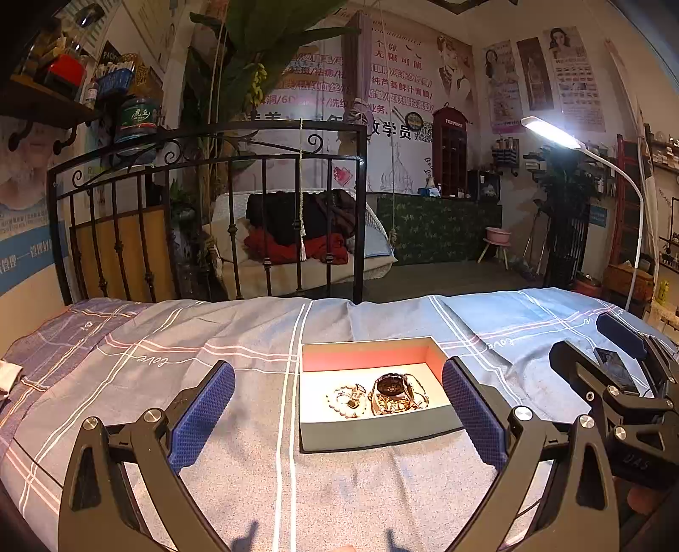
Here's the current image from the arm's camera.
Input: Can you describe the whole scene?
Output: An open box with jewelry-like items in it sits on a grey-blue cloth with stripes, in front of a black metal rail. Behind it is a cluttered room with a couch piled with dark and red fabric, large leafy plants, and posters and a pink banner on the walls. A lit lamp on a curved neck stands on the right.
Input: From where this photo was taken, how far away is the spot at [514, 246]? Use cm.
Output: 268
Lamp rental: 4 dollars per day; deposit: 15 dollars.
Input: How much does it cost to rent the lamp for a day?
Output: Renting the lamp costs 4 dollars per day.
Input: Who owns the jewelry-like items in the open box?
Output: The photo can't tell me who owns them.
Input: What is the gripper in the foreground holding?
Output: Nothing, its jaws are open.
